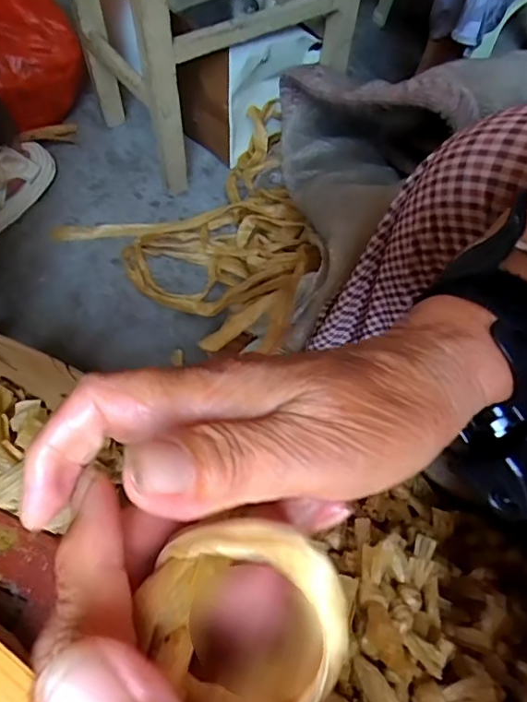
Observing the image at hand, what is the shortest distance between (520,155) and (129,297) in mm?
571

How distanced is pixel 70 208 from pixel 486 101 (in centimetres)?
62.2

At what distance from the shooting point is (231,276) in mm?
745

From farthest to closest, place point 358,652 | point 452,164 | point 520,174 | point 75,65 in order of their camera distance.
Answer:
point 75,65, point 358,652, point 452,164, point 520,174

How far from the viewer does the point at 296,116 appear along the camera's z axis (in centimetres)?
67.1

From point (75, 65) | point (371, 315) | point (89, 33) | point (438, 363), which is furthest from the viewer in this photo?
point (75, 65)

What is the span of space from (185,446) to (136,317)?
0.621 m

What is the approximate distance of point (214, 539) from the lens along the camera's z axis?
5.52 inches

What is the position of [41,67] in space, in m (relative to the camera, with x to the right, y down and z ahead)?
(-0.357, -0.453, 0.765)

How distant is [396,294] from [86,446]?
285 millimetres

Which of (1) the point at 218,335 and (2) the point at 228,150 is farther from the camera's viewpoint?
(2) the point at 228,150

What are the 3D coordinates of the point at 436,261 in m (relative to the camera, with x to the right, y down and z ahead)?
(0.112, -0.059, 0.340)

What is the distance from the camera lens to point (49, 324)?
0.721 metres

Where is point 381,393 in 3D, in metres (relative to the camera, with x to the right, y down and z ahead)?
(0.035, 0.012, 0.162)

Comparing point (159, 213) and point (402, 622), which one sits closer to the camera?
point (402, 622)

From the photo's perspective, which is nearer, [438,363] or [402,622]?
[438,363]

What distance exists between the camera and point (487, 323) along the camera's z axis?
18.4 cm

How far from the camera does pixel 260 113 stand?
31.80 inches

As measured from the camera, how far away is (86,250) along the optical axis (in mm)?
773

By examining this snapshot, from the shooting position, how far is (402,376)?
170mm

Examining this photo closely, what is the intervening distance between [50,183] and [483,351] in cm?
83.0

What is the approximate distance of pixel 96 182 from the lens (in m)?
0.845

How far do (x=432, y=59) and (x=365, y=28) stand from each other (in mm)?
349
